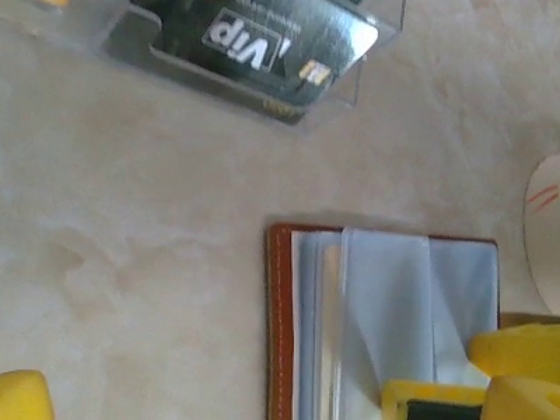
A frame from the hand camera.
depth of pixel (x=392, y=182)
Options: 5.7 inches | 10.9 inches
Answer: 10.9 inches
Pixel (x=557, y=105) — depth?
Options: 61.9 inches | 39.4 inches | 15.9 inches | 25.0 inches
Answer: 15.9 inches
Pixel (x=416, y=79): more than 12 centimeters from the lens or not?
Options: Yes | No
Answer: Yes
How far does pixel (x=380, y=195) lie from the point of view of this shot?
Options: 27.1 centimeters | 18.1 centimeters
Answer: 27.1 centimeters
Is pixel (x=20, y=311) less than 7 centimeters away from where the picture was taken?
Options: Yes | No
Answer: No
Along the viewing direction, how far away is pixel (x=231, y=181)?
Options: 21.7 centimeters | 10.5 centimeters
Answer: 21.7 centimeters
